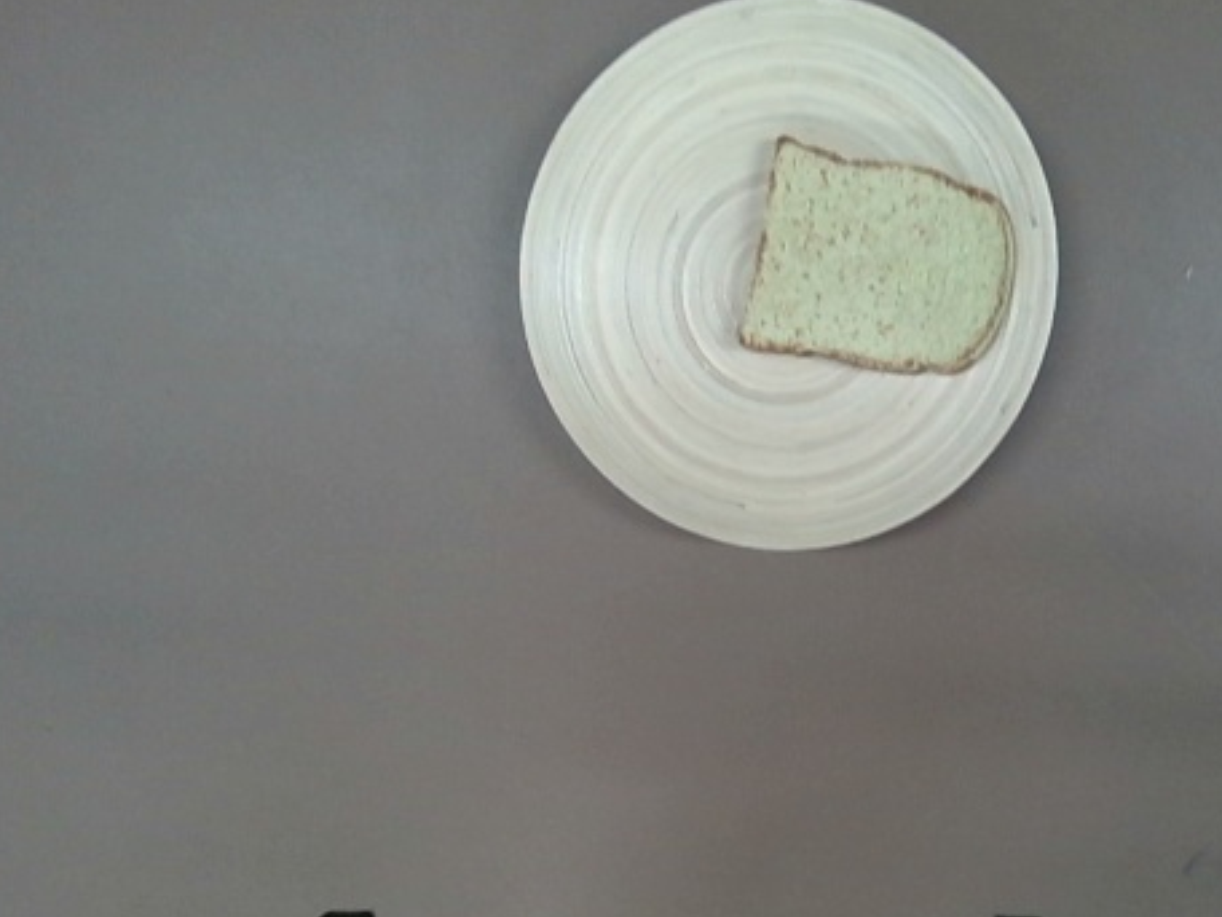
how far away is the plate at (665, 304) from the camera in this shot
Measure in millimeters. 612 mm
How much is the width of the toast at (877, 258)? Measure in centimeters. 14.3 cm
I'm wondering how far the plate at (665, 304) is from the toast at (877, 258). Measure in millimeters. 126 mm
